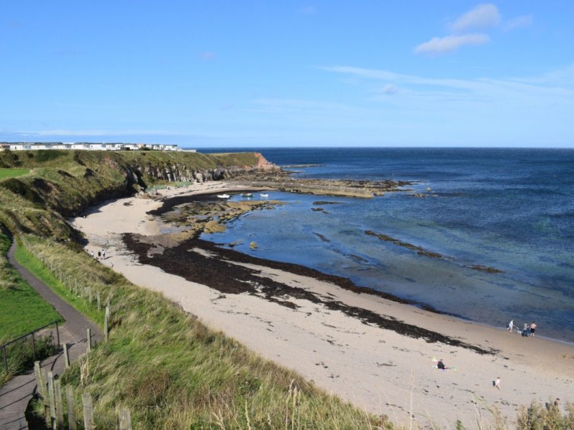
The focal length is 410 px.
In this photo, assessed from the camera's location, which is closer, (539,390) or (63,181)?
(539,390)

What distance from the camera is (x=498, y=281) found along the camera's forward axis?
1228 inches

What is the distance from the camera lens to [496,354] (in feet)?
66.1

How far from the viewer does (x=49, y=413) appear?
8848 mm

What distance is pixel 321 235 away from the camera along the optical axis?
47697mm

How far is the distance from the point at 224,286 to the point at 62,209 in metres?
29.8

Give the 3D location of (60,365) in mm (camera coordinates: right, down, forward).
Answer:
(-6299, 4199, 11640)

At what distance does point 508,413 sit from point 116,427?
1345 cm

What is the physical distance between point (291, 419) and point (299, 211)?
57548 millimetres

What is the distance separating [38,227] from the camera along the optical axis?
33201 millimetres

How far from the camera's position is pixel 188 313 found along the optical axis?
20.3 meters

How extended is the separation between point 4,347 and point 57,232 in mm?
26901

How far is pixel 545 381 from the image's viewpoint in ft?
58.5

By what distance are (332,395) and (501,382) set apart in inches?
369

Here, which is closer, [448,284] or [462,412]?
[462,412]

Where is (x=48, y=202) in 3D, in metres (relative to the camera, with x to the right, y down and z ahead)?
(-26.40, -1.38, 46.24)

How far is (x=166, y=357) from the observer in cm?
1327

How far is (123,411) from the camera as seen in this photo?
6.76m

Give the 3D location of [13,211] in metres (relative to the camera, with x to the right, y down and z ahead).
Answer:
(-21.44, -0.24, 32.82)

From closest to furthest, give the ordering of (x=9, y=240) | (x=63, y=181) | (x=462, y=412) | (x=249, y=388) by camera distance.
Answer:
(x=249, y=388) → (x=462, y=412) → (x=9, y=240) → (x=63, y=181)

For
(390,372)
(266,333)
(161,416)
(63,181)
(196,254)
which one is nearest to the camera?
(161,416)

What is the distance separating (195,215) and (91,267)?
3353 cm
